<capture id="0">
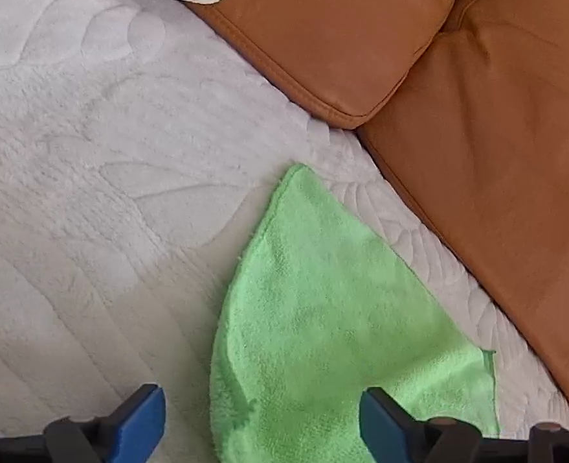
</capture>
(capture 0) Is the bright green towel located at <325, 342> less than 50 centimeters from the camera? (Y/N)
Y.
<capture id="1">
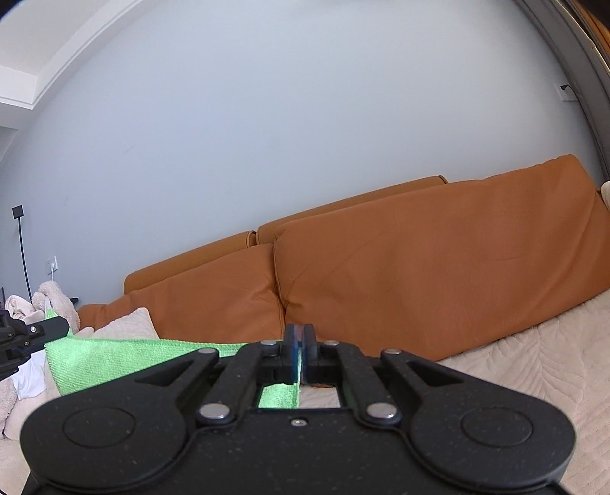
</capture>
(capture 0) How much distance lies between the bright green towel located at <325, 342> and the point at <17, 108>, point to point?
18.2 centimeters.
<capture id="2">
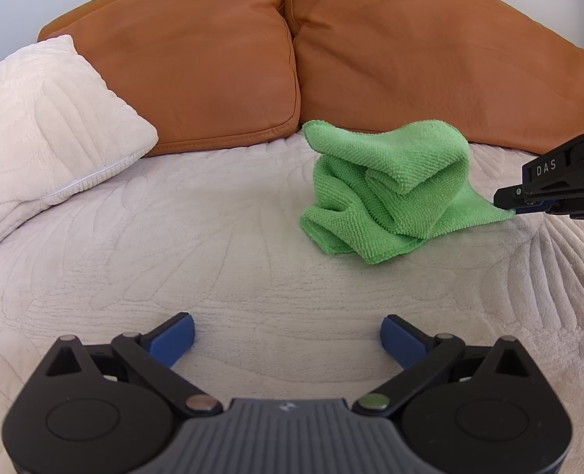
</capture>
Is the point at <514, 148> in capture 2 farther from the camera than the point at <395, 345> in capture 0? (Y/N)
Y.
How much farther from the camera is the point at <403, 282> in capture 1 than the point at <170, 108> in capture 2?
21.7 centimeters.
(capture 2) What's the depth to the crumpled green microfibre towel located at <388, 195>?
16.8 centimeters.
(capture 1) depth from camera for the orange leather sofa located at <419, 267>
54.8 centimeters.
